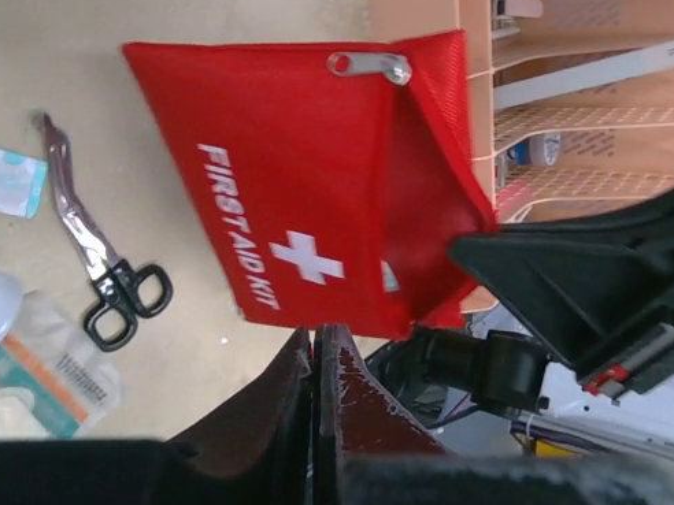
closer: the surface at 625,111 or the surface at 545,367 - the surface at 545,367
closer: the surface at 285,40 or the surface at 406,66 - the surface at 406,66
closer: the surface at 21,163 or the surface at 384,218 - the surface at 384,218
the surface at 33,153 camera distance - 0.318 meters
